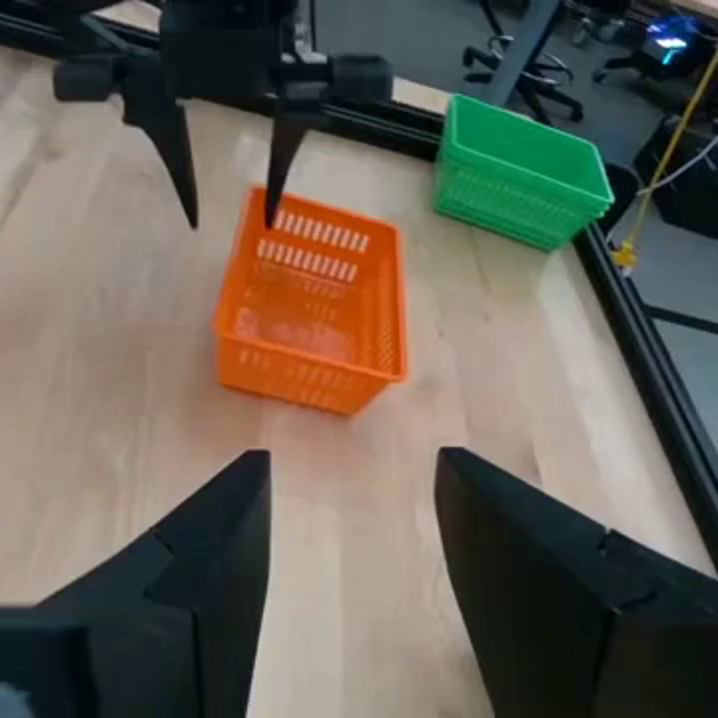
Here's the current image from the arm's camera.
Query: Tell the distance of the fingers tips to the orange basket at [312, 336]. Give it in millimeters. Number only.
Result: 336
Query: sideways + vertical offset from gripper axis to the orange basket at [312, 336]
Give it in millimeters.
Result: right 4, down 82
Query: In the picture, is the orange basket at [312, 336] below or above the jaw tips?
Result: above
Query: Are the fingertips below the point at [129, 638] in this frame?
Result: no
